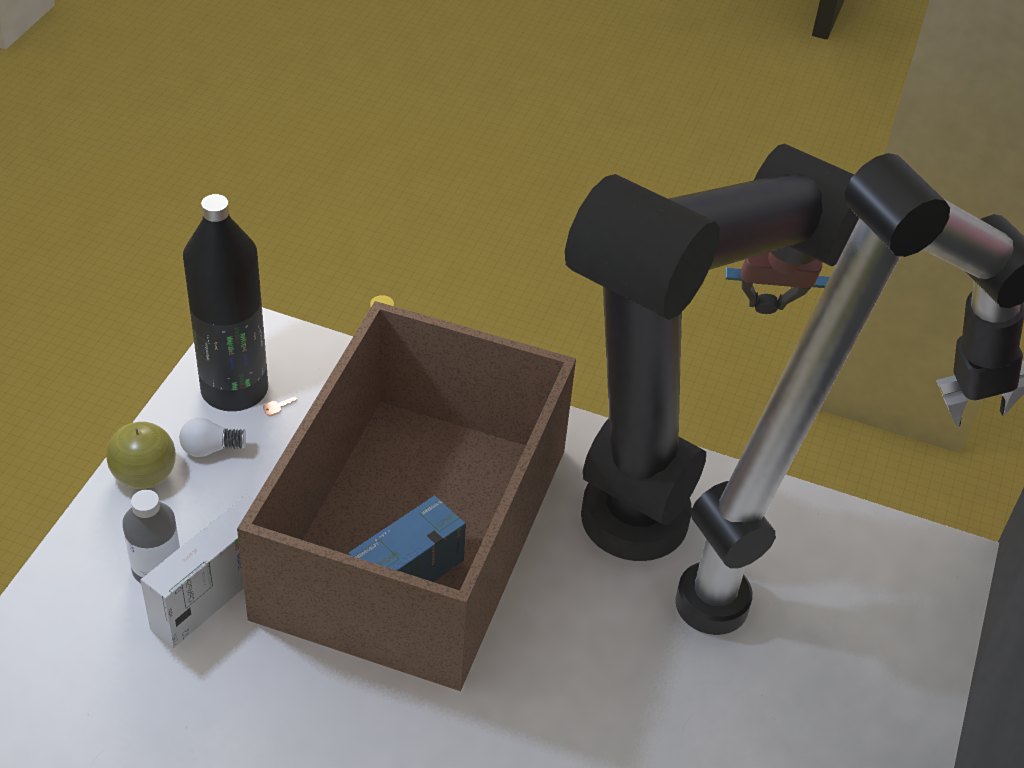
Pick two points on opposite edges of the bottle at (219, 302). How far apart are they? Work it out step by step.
Actual span ~ 8.5 cm
Edges: (189, 305), (260, 299)
Span in the image = sqrt((260 - 189)**2 + (305 - 299)**2) = 71 px
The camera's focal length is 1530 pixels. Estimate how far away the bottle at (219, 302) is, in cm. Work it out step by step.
Distance = focal length * actual span / span in the image = 1530 * 8.5 / 71 = 183.2 cm
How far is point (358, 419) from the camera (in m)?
1.915
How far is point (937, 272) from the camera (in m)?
2.891
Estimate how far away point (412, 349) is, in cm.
190.0
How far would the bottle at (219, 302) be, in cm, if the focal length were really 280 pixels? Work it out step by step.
Distance = focal length * actual span / span in the image = 280 * 8.5 / 71 = 33.5 cm
